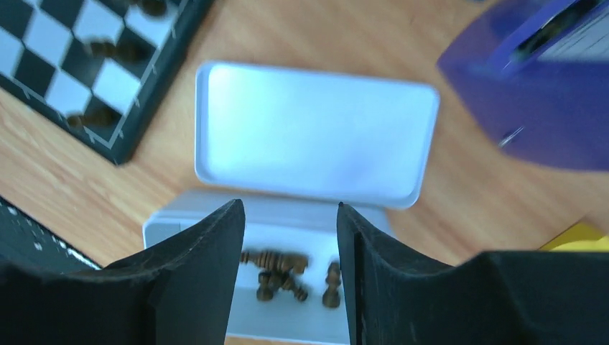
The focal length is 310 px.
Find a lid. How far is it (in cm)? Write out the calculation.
Pixel: (307, 133)
Edge pixels: (195, 122), (429, 147)
Size in pixels = sqrt((429 - 195)**2 + (147 - 122)**2) = 235 px
Actual size ~ 19.4 cm
Distance = focal length * actual size / size in pixels = 310 * 19.4 / 235 = 25.6 cm
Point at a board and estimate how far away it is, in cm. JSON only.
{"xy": [66, 82], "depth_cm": 25.0}
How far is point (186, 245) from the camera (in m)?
0.09
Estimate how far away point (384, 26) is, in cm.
23.2
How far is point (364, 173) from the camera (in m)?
0.26
